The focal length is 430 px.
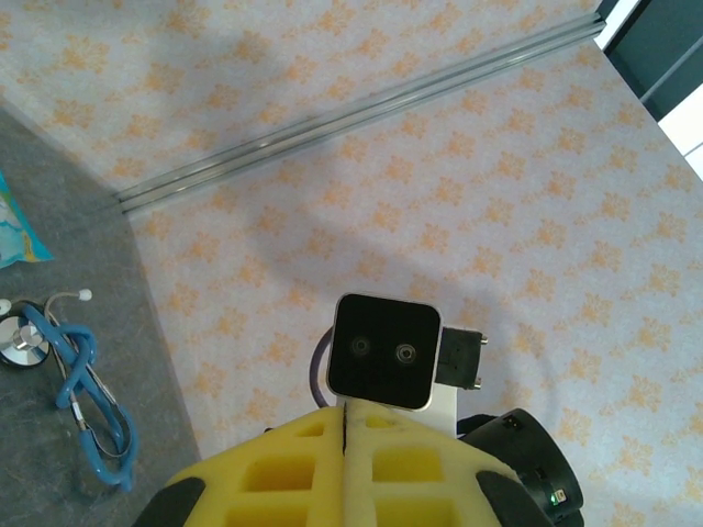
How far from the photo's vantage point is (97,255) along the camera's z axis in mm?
545

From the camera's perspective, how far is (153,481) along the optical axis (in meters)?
0.46

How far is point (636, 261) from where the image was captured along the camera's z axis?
71.3 cm

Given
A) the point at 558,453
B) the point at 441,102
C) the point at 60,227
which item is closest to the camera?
the point at 558,453

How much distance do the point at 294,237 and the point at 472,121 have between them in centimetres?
39.2

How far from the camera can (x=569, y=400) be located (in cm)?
66.3

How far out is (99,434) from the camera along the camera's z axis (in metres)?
0.40

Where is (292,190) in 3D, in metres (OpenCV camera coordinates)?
(-0.095, -0.131, 0.766)

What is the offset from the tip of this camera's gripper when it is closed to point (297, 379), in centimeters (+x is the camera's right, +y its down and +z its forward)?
(-7.8, 14.6, 58.6)

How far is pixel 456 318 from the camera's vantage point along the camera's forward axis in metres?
0.70

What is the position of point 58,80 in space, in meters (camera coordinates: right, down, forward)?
(-0.340, -0.218, 0.506)

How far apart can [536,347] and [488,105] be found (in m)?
0.45

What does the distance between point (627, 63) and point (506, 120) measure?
2.78 meters

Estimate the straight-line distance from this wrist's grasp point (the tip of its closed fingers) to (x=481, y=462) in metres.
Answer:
0.04

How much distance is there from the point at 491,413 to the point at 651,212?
1.457 feet

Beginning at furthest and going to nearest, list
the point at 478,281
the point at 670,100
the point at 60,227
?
the point at 670,100 → the point at 478,281 → the point at 60,227

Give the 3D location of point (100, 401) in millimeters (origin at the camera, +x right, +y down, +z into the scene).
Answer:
(-226, 126, 394)

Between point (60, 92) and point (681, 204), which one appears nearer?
point (60, 92)

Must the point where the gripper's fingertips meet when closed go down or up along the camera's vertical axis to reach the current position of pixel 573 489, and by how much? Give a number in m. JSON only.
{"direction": "down", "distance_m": 0.077}

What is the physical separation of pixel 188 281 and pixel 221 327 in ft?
0.33

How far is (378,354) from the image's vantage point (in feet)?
0.56

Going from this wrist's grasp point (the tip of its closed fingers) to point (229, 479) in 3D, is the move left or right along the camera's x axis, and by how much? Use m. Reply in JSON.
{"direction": "left", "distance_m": 0.018}

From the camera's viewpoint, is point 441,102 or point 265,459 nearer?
point 265,459

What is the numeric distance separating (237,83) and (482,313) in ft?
1.70

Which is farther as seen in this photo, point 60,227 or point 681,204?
point 681,204

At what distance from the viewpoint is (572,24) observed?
0.81 metres

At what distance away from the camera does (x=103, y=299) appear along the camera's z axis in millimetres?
518
